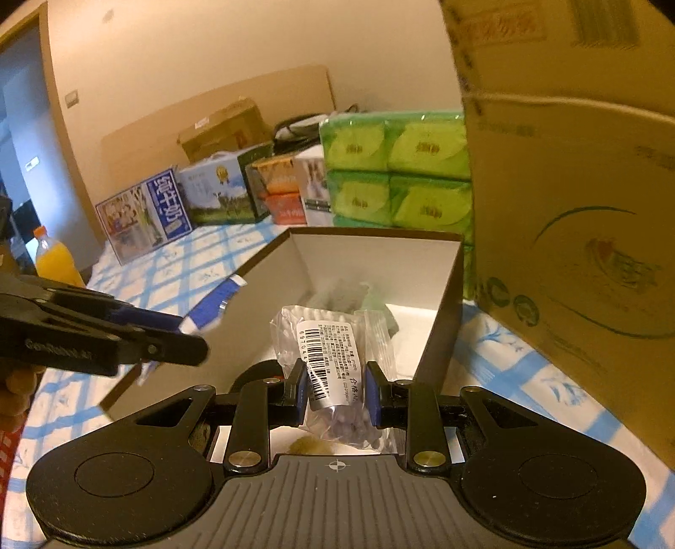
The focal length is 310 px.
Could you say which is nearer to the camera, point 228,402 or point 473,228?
point 228,402

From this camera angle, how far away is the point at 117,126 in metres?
1.23

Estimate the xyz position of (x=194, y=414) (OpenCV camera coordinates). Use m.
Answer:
(-0.037, 0.032, 0.072)

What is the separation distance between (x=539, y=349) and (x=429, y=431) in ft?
1.04

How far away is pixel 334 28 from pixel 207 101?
0.78 m

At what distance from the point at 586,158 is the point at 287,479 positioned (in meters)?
0.27

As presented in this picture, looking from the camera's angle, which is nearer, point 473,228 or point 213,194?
point 473,228

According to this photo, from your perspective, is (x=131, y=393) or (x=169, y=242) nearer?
(x=131, y=393)

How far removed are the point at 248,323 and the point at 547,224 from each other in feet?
1.17

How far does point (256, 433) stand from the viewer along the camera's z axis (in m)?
0.07

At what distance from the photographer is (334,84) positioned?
1.53m

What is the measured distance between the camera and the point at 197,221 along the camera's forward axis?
94.5 centimetres

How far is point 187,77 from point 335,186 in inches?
58.48

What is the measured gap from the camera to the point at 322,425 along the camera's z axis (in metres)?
0.13

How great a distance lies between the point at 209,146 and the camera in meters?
1.30

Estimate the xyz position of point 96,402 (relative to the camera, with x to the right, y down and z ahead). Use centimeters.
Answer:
(-38.7, 17.8, 37.8)

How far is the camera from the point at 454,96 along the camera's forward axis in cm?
85.6

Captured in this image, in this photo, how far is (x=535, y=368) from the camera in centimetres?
28.9

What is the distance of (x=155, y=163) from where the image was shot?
136.9cm

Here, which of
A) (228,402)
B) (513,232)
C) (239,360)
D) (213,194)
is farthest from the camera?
(213,194)

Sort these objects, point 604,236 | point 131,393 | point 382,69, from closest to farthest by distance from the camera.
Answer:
point 604,236 → point 131,393 → point 382,69

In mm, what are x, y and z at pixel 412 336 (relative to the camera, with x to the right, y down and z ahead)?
(95, 55, 384)

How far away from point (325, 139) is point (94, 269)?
1006mm
